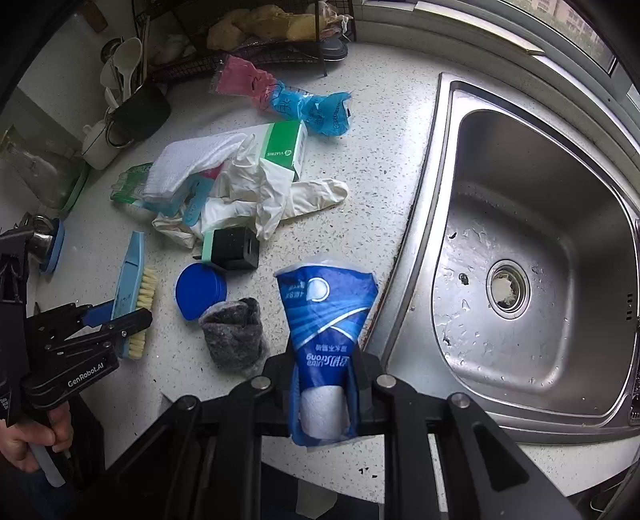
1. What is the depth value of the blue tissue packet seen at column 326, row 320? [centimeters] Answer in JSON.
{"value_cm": 8.9}
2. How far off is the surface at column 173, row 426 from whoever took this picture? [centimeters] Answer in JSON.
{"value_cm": 5.3}
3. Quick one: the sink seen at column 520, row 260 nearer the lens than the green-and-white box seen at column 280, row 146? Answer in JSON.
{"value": false}
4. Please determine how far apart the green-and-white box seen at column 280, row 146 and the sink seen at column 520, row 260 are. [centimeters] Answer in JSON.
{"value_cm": 44.8}
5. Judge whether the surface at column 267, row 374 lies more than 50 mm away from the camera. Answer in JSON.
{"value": true}
